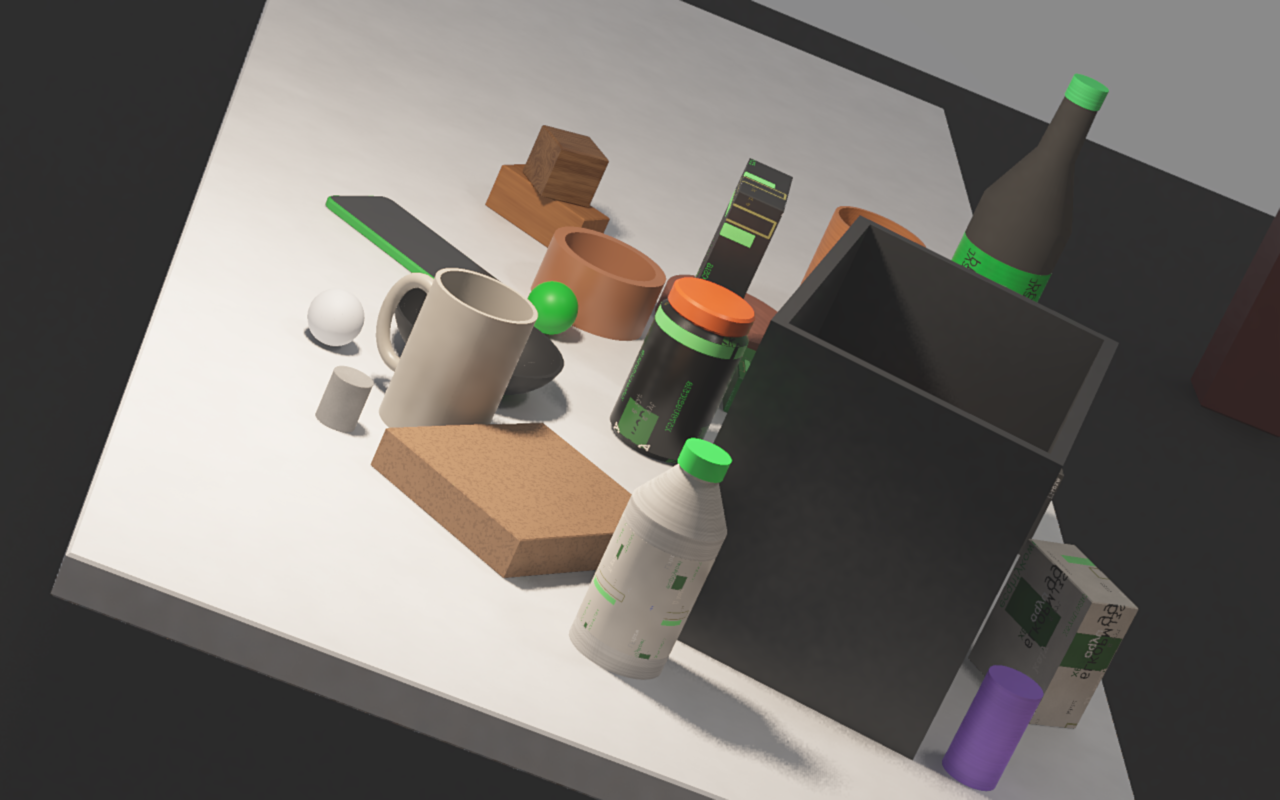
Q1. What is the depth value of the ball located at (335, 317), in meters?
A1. 2.40

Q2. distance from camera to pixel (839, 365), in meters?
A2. 2.15

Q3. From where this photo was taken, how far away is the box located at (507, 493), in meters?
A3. 2.25

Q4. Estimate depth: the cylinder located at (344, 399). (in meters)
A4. 2.29

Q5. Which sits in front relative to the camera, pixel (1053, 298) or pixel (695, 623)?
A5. pixel (695, 623)

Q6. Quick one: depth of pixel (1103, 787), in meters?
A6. 2.29

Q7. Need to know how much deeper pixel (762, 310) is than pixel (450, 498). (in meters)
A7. 0.57

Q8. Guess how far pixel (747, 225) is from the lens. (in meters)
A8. 2.52

